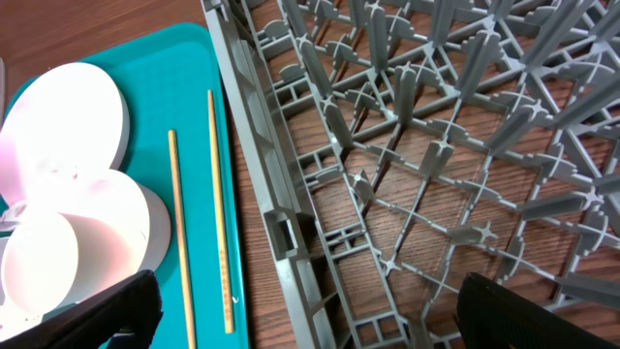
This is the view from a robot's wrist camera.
how far to strafe and how far to raise or lower to aim at the dish rack near column 437, row 145
Answer:
74 mm right, then 11 mm up
